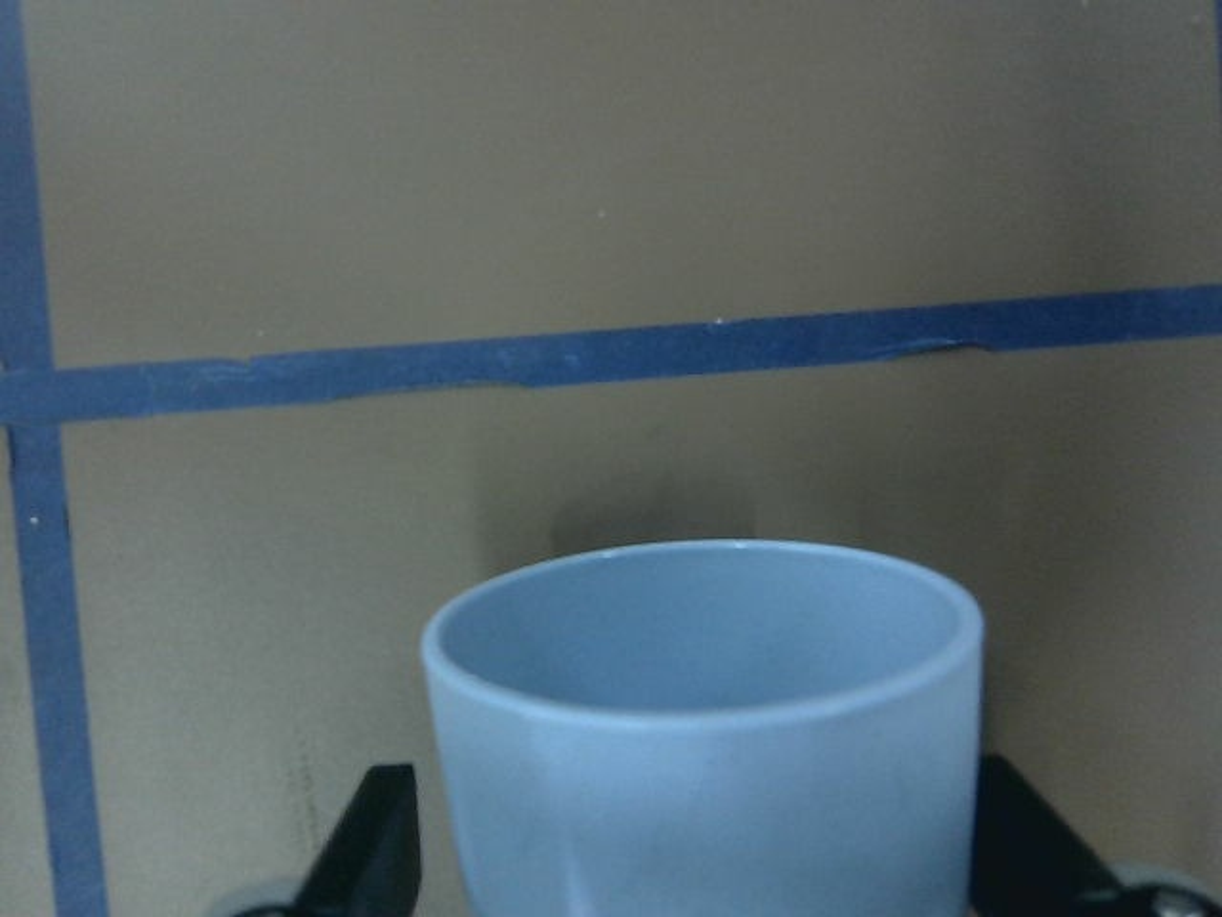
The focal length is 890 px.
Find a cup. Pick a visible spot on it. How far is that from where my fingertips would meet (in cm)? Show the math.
Where the fingertips would meet: at (680, 781), depth ≈ 16.0 cm
Cup: at (690, 726), depth ≈ 10.8 cm
Forward = object depth - fingertip depth = 10.8 - 16.0 = -5.2 cm
Right of the fingertips ≈ -0.3 cm
Down from the fingertips ≈ -2.6 cm
Distance = √(forward² + right² + down²) = √((-5.2)² + (-0.3)² + (-2.6)²) = 5.8 cm
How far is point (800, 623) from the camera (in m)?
0.157
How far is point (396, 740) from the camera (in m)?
0.172
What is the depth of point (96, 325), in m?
0.167
